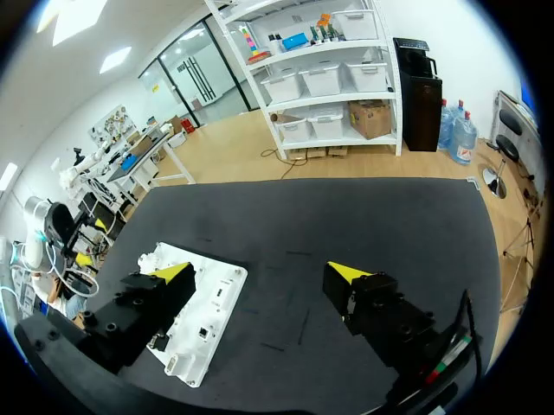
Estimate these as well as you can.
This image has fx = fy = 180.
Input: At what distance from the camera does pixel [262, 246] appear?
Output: 32.9 cm
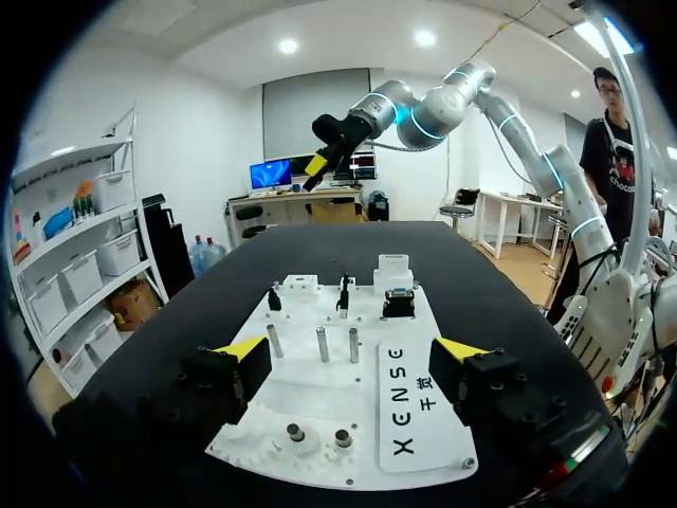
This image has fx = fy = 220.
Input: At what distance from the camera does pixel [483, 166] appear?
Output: 233.6 cm
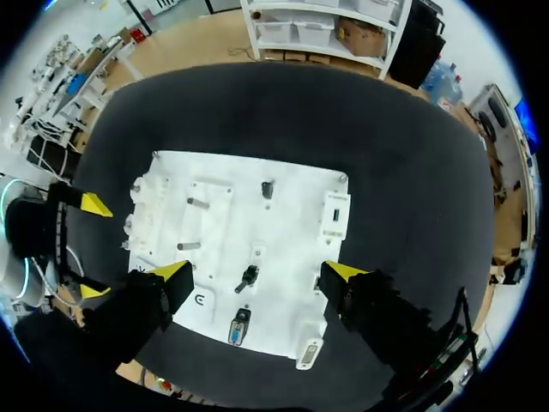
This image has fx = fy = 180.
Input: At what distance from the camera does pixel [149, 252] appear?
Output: 21.9 cm
